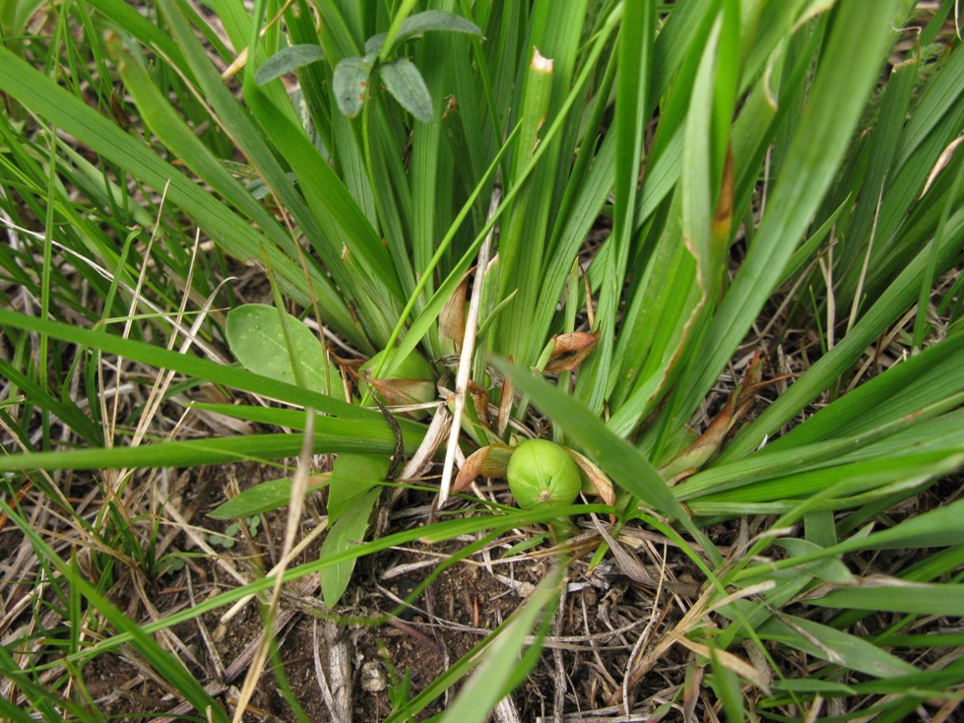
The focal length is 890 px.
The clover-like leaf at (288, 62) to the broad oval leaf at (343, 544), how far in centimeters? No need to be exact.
distance from the clover-like leaf at (288, 62) to the broad oval leaf at (343, 544) is roughly 11 centimeters

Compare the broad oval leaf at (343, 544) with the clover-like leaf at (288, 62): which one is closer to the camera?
Out of the broad oval leaf at (343, 544) and the clover-like leaf at (288, 62), closest to the camera is the clover-like leaf.

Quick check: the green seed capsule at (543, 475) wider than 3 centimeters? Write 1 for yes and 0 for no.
0

